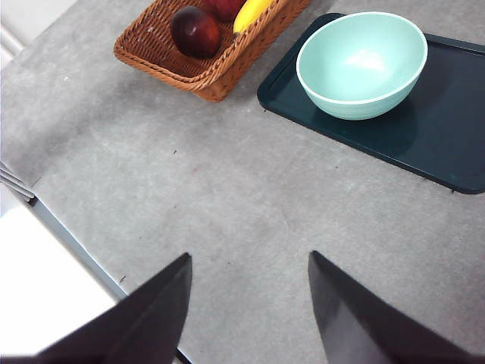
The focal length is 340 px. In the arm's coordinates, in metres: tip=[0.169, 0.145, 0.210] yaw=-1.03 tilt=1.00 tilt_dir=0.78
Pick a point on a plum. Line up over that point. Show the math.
Plum: pixel (195, 32)
Where the gripper would land: (329, 342)
Gap right in the picture ≈ -0.114 m
Gap up in the picture ≈ 0.353 m
Picture right, in the arm's axes = (cos(yaw), sin(yaw)) = (cos(-1.03), sin(-1.03)) = (0.515, -0.857)
Picture up, in the arm's axes = (-sin(yaw), cos(yaw)) = (0.857, 0.515)
Move = gap right * picture right + gap up * picture up = -0.114 * (0.515, -0.857) + 0.353 * (0.857, 0.515) = (0.244, 0.279) m
Target = tip + move = (0.169, 0.145) + (0.244, 0.279) = (0.413, 0.424) m
Distance to move = sqrt(0.244^2 + 0.279^2) = 0.371 m
Already lined up (within 0.02 m)? 0.371 >= 0.02, so no
